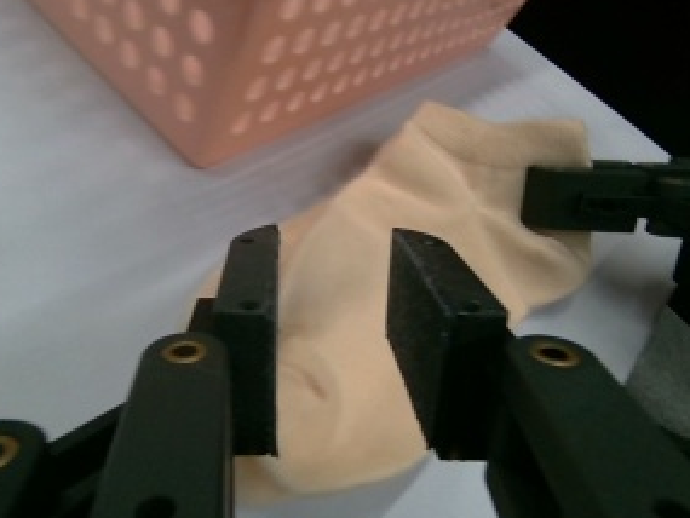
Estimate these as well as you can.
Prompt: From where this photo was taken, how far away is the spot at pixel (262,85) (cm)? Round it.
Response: ~17 centimeters

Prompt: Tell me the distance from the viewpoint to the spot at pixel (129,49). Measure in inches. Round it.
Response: ~7 inches

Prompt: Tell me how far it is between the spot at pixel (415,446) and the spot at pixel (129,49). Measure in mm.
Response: ~163 millimeters

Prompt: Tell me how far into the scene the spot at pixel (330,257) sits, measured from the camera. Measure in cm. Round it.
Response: ~18 centimeters

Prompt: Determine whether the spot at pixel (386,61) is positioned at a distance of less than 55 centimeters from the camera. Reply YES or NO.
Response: YES

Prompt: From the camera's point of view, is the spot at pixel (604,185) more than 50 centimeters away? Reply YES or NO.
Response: NO

